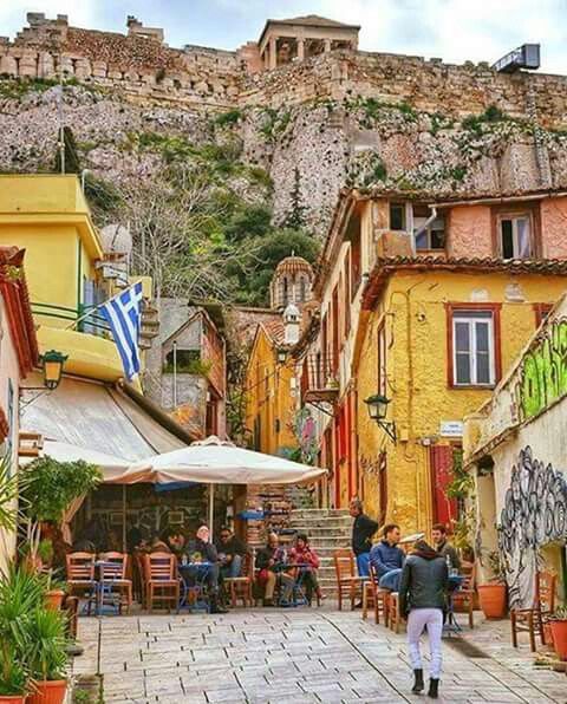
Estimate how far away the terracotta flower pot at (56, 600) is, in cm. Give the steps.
Endpoints: (56, 588), (56, 610)
True size ≈ 20.6 cm
Apparent size = 610 − 588 = 22 px
Focal length ≈ 1270 px
Depth = focal length × true size ÷ apparent size = 1270 × 20.6 ÷ 22 = 1189.2 cm
